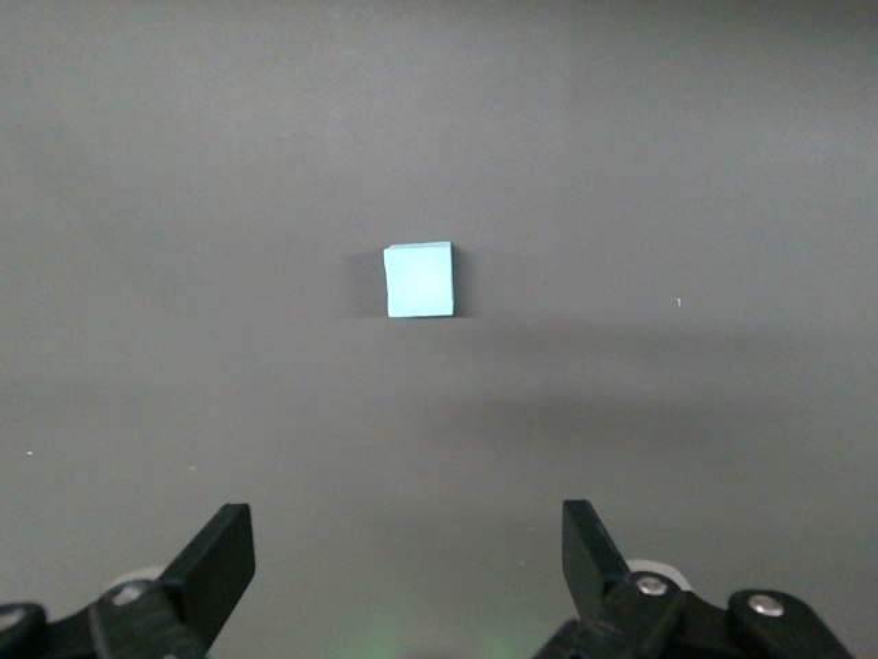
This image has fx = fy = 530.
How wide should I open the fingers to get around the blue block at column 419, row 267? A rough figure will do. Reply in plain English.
The real width of the blue block at column 419, row 267 is roughly 6 centimetres.
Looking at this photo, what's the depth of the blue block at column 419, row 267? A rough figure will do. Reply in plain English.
The camera sees the blue block at column 419, row 267 at a depth of 50 centimetres.
